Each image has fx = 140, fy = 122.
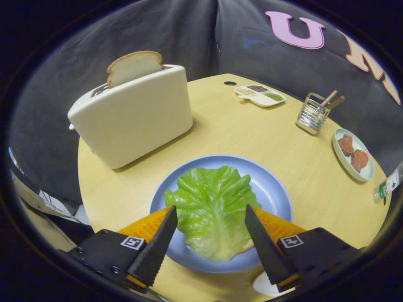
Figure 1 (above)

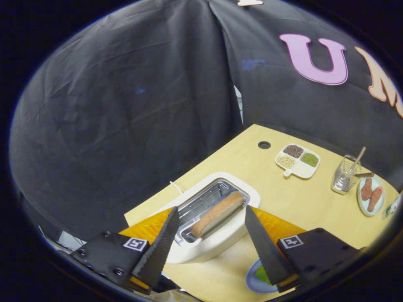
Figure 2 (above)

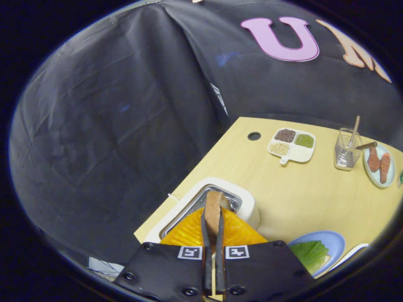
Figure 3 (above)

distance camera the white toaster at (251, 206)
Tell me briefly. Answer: Depth: 0.156 m.
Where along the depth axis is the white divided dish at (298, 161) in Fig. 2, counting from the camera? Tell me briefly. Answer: Somewhere near 0.385 m.
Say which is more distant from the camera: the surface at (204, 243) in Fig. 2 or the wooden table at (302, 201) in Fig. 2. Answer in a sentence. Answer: The wooden table at (302, 201) in Fig. 2 is the more distant one.
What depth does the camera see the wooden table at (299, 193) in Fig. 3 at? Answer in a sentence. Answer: The camera is 0.267 m from the wooden table at (299, 193) in Fig. 3.
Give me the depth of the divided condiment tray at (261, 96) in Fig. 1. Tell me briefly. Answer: About 0.390 m.
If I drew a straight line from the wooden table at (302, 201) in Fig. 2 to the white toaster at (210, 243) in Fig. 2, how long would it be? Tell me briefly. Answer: About 0.310 m apart.
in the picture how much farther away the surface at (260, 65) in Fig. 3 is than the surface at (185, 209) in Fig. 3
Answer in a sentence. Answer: My estimate is 0.213 m.
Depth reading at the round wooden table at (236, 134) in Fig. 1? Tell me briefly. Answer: Looks like 0.296 m.
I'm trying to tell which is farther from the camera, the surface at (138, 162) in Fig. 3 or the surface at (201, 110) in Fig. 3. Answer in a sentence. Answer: That's the surface at (201, 110) in Fig. 3.
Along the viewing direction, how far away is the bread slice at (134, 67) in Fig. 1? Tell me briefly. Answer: About 0.144 m from the camera.
